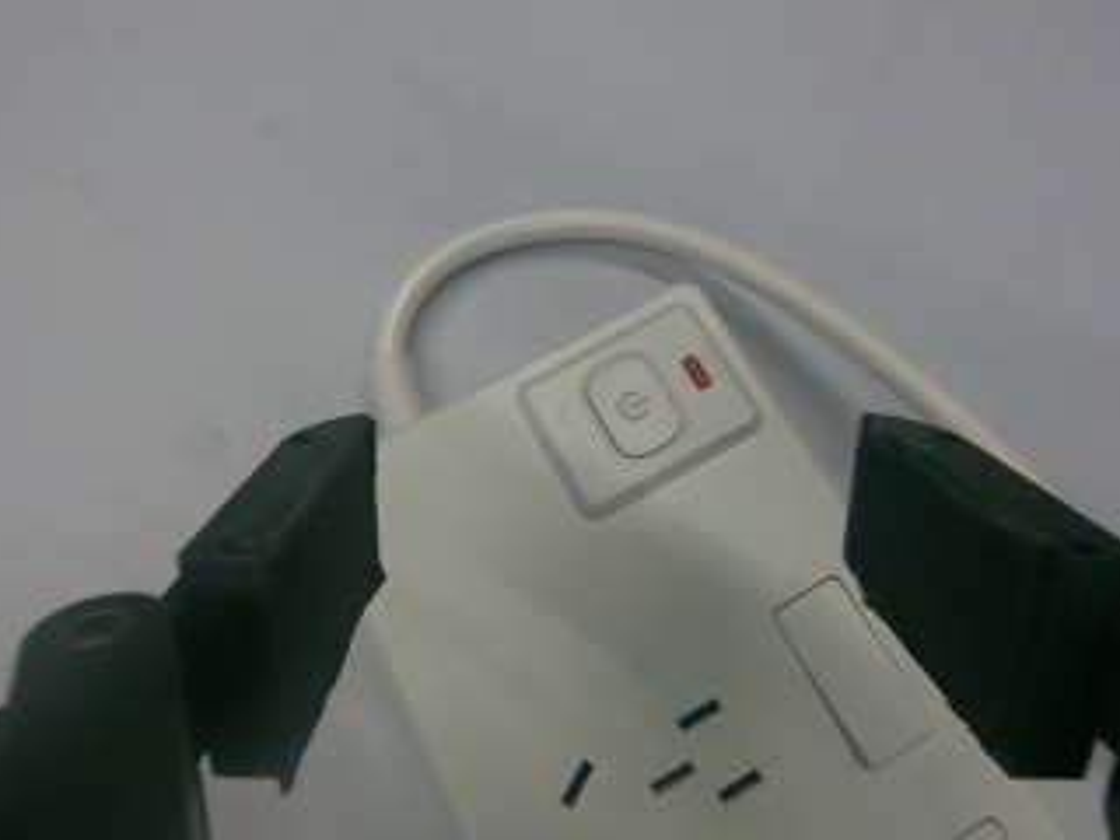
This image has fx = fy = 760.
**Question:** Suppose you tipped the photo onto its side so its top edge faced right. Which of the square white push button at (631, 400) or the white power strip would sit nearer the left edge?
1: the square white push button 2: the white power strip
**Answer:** 2

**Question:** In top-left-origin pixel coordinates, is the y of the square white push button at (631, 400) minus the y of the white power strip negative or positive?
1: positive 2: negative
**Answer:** 2

